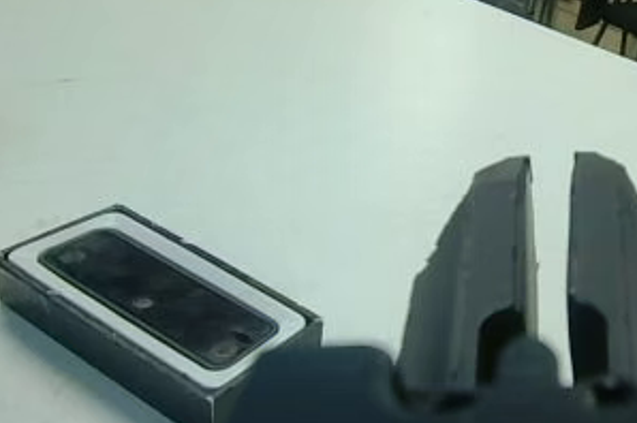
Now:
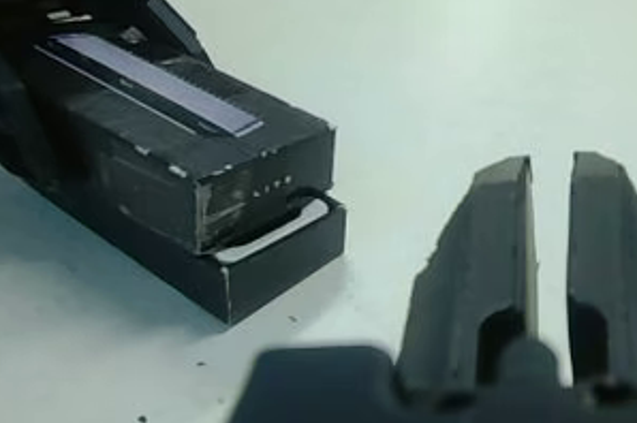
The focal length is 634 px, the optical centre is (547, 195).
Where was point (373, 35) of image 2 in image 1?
[332, 126]
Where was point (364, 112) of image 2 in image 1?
[325, 208]
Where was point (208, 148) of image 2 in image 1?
moved
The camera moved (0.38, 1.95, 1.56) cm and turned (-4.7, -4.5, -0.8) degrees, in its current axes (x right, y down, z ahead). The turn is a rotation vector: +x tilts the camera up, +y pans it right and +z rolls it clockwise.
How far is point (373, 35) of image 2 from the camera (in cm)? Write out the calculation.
Match in image 1: (332, 126)
Lens distortion: small
Without the rotation = (332, 126) rotated by (4.7, 4.5, 0.8) degrees = (385, 72)
Disparity in y = 72 - 35 = 37 px
Pixels from centre = 72 - 195 = -123 px
Depth = (focal length * move down - pixels from centre * move ahead) / disparity = (634 * 1.95 - (-123) * 1.56) / 37 = (1236.3 - (-191.88)) / 37 = 1428.18 / 37 = 38.6 cm
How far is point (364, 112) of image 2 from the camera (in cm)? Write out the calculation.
Match in image 1: (325, 208)
Lens distortion: small
Without the rotation = (325, 208) rotated by (4.7, 4.5, 0.8) degrees = (379, 154)
Disparity in y = 154 - 112 = 42 px
Pixels from centre = 154 - 195 = -41 px
Depth = (focal length * move down - pixels from centre * move ahead) / disparity = (634 * 1.95 - (-41) * 1.56) / 42 = (1236.3 - (-63.96)) / 42 = 1300.26 / 42 = 31.0 cm
